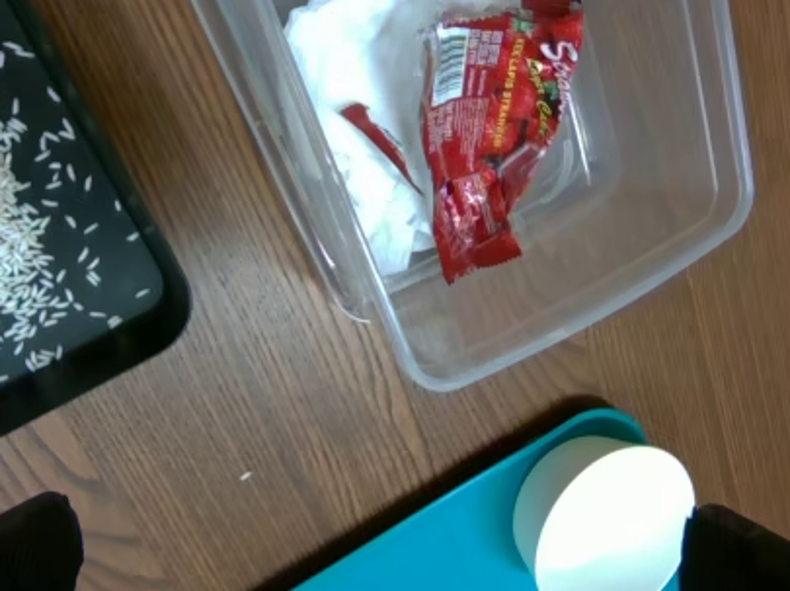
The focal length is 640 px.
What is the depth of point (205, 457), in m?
0.331
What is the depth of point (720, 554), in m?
0.085
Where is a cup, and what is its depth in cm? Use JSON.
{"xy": [603, 506], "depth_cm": 37.9}
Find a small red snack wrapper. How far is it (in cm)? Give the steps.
Location: (504, 57)
Opposite edges: (486, 265), (507, 12)
Size in pixels = √((507 − 486)² + (265 − 12)²) = 254 px
Actual size ≈ 11.3 cm
Depth = focal length × actual size ÷ size in pixels = 640 × 11.3 ÷ 254 = 28.5 cm
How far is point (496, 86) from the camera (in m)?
0.275
